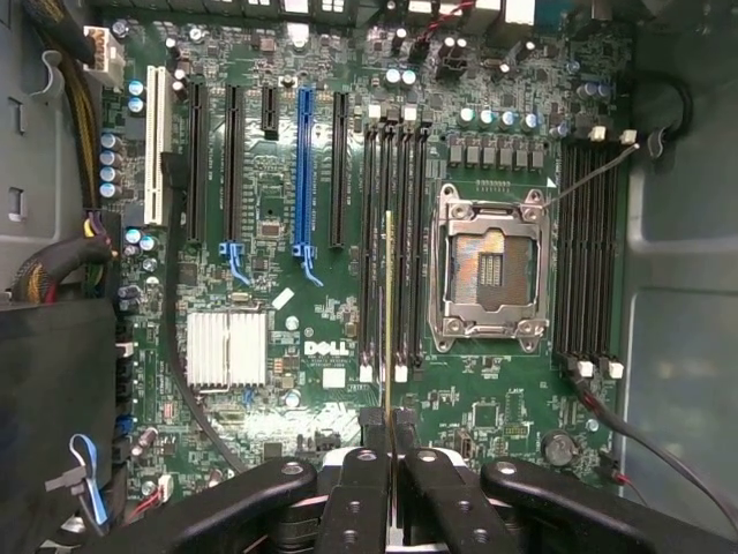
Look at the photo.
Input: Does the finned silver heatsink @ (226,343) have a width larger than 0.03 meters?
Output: Yep.
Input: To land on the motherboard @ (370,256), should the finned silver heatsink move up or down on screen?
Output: up
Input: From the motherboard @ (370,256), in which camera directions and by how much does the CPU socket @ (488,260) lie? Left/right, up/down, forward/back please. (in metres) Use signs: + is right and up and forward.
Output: 0.073, -0.002, 0.008
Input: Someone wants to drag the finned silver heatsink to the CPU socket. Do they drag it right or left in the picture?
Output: right
